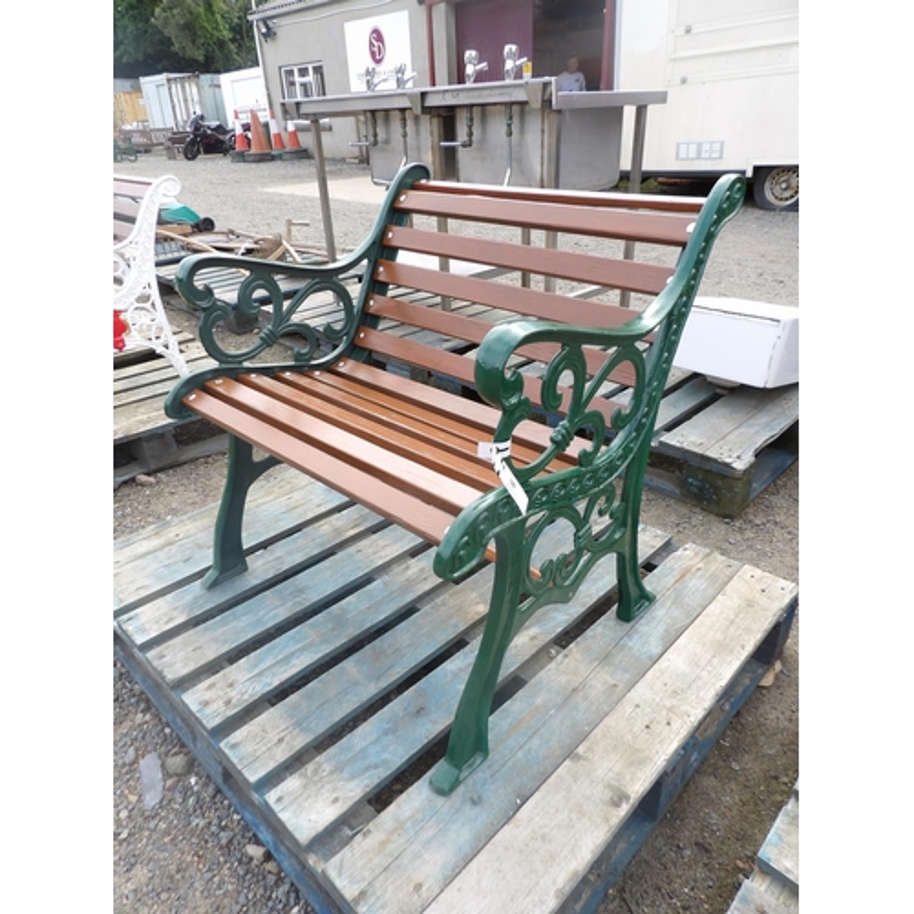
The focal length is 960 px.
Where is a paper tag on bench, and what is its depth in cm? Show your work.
Pixel: (505, 470)
Edge pixels: (487, 441), (525, 512)
Size in the image = sqrt((525 - 487)**2 + (512 - 441)**2) = 81 px
Real size ~ 12.2 cm
Distance from the camera = focal length * real size / size in the image = 960 * 12.2 / 81 = 144.6 cm
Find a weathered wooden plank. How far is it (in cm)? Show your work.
Pixel: (426, 724)
Edge pixels: (284, 819), (613, 571)
Size in the image = sqrt((613 - 284)**2 + (819 - 571)**2) = 412 px
Real size ~ 72.0 cm
Distance from the camera = focal length * real size / size in the image = 960 * 72.0 / 412 = 167.8 cm
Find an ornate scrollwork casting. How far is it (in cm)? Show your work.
Pixel: (278, 318)
Edge pixels: (181, 293), (353, 329)
Size in the image = sqrt((353 - 181)**2 + (329 - 293)**2) = 176 px
Real size ~ 37.8 cm
Distance from the camera = focal length * real size / size in the image = 960 * 37.8 / 176 = 206.2 cm
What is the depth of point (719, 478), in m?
2.476
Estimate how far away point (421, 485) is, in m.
1.603
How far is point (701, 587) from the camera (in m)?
1.986
